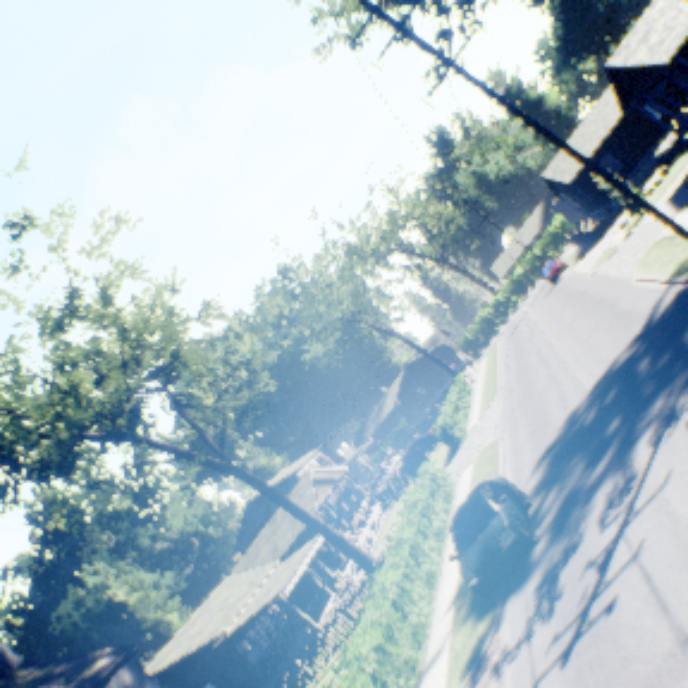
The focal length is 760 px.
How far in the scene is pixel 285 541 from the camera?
50.0 metres

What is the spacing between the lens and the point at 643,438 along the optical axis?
54.9ft

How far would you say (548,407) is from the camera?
29.5 metres

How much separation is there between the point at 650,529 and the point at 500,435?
2212 centimetres

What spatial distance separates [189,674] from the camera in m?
40.7

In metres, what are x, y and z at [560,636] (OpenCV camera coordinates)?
(3.78, 5.15, 13.15)

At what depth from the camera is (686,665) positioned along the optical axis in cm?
922

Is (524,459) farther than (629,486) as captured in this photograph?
Yes

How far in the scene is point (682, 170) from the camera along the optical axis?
1711 inches

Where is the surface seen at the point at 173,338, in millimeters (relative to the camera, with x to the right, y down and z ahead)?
(-6195, -139, 27705)

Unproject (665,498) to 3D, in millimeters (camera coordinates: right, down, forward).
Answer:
(5662, 2752, 13393)

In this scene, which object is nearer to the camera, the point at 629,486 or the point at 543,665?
the point at 543,665

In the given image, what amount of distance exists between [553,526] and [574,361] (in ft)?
47.0

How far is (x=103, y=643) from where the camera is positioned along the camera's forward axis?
76228 millimetres

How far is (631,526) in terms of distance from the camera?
45.3ft

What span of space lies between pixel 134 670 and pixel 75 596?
52.6 metres

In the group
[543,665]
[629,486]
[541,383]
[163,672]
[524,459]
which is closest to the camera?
[543,665]

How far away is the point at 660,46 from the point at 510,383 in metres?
19.7

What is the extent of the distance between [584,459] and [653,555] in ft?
25.4

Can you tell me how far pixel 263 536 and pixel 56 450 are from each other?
28.1 metres

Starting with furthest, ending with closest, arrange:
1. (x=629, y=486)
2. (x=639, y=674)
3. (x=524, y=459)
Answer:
1. (x=524, y=459)
2. (x=629, y=486)
3. (x=639, y=674)

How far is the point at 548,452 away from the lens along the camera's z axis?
2407 centimetres
